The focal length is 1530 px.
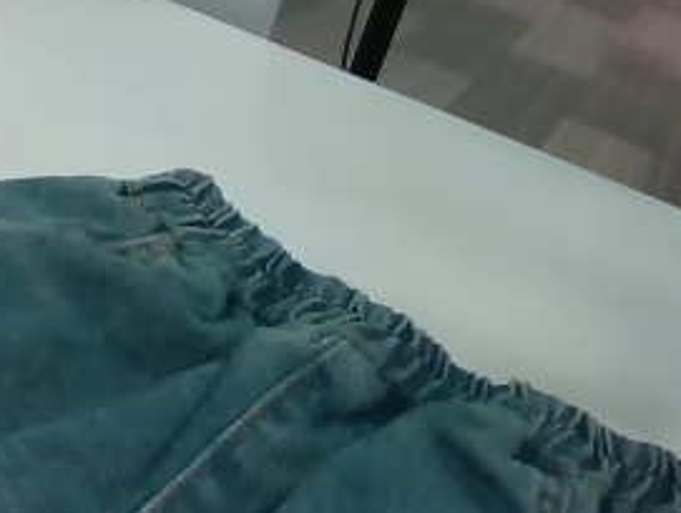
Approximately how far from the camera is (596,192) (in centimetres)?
76.3

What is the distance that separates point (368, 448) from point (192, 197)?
0.138 meters

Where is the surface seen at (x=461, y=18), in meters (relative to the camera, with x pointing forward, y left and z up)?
(3.535, -0.277, 0.548)

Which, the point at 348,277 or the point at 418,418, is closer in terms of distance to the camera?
the point at 418,418

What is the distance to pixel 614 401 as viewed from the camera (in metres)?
0.552

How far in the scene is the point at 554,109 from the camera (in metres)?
3.086

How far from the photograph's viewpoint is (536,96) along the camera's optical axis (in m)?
3.142

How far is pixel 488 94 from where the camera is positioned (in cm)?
304.0

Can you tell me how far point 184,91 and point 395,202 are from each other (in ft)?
0.386

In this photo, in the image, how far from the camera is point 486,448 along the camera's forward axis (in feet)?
1.385

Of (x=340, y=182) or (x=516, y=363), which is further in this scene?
(x=340, y=182)

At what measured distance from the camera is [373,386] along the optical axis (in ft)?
1.452

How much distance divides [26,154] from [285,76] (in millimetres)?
221

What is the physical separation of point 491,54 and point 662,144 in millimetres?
441

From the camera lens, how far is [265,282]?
481 millimetres

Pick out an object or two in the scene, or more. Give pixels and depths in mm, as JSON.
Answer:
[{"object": "waist", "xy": [463, 380], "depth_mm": 475}]

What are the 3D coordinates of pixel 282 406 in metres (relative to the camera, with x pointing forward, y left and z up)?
(0.414, 0.016, -0.040)

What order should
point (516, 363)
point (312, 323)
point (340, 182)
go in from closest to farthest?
point (312, 323) → point (516, 363) → point (340, 182)
